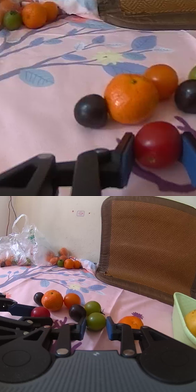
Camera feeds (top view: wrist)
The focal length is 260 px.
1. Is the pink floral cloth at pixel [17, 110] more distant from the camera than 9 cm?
yes
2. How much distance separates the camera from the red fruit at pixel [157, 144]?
13.7 cm
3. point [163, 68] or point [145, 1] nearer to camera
point [163, 68]
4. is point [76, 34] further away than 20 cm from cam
yes
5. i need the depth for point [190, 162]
12.0 cm
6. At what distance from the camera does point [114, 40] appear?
30.8 cm
